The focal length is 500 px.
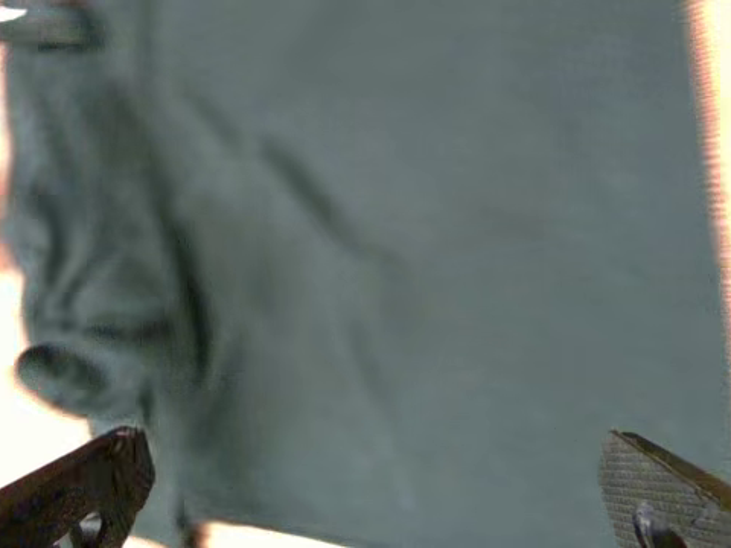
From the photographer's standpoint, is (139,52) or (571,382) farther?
(139,52)

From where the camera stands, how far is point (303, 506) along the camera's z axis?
1.204ft

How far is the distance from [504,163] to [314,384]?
0.192 metres

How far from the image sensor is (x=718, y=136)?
215 millimetres

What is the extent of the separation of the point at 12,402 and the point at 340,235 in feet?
1.520

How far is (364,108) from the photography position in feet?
0.959

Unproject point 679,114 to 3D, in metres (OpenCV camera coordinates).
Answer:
(0.144, -0.073, 0.221)

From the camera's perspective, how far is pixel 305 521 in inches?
14.52

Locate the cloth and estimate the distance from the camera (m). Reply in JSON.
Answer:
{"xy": [425, 259], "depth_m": 0.290}

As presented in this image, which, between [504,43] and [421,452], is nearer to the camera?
[504,43]

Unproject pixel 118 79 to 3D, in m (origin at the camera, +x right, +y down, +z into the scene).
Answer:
(-0.192, -0.151, 0.385)

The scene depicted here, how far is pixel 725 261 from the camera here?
0.221 metres

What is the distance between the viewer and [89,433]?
48.2cm

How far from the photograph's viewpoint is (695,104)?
21.7 cm

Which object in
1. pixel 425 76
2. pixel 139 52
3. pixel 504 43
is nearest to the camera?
pixel 504 43

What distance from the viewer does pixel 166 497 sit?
442 millimetres

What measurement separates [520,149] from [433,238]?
2.66 inches

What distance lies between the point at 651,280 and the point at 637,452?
7.14 inches
